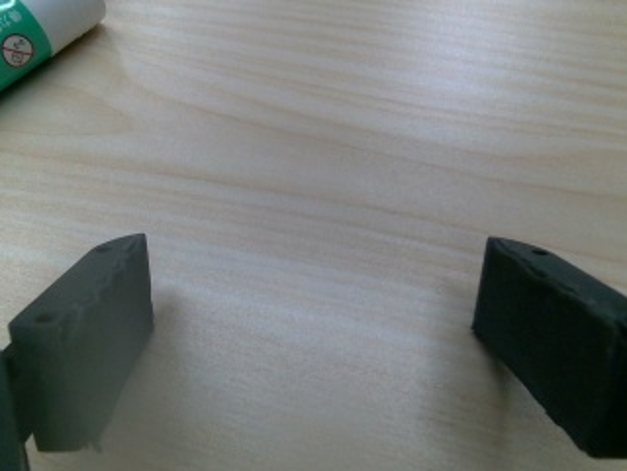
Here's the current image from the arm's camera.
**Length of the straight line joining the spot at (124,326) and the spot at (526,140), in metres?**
0.129 m

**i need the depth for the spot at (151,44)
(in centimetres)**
14.9 cm

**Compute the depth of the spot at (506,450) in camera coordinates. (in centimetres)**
9.7 cm

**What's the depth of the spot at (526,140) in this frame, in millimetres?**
140 mm

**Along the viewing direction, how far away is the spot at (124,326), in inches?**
2.9 in

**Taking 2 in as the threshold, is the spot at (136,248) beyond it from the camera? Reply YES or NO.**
YES

